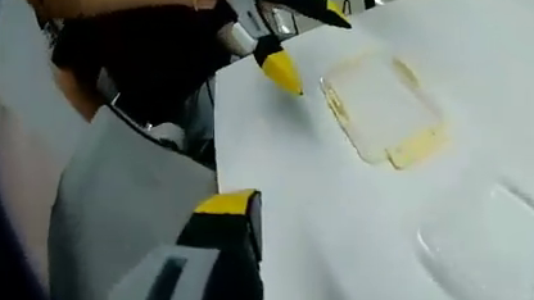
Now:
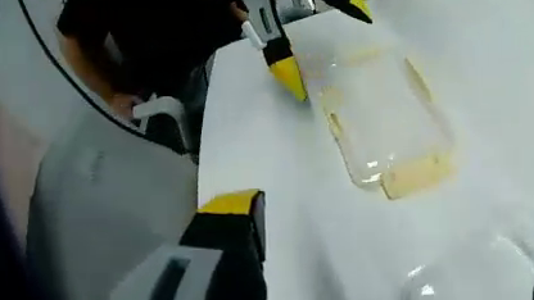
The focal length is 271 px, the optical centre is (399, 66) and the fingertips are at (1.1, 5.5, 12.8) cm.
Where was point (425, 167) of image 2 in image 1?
[424, 139]
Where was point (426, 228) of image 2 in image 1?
[431, 187]
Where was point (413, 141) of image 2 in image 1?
[410, 121]
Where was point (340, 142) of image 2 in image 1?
[347, 130]
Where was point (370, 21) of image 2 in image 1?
[350, 26]
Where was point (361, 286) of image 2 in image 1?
[379, 243]
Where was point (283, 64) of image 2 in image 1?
[274, 58]
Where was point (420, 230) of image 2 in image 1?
[426, 189]
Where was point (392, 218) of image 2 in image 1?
[400, 183]
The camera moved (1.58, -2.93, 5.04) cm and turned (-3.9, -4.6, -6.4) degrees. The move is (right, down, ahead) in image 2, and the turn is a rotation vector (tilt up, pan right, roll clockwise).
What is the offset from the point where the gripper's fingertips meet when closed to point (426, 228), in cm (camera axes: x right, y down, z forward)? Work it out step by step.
In image 1: (431, 187)
Lens distortion: too large to triangulate
Depth by eye ≈ 18.9 cm
Right of the camera ≈ 2.2 cm
Down from the camera ≈ 13.1 cm
From the fingertips = (right, down, depth) − fingertips = (2.2, 13.1, 18.9) − (1.1, 5.5, 12.8) = (1.1, 7.6, 6.1) cm
Between the fingers? no
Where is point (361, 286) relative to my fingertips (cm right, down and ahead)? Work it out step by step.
In image 1: (379, 243)
Lens distortion: too large to triangulate
Depth by eye ≈ 15.2 cm
Right of the camera ≈ -2.9 cm
Down from the camera ≈ 16.6 cm
From the fingertips = (right, down, depth) − fingertips = (-2.9, 16.6, 15.2) − (1.1, 5.5, 12.8) = (-4.0, 11.1, 2.4) cm
Between the fingers? no
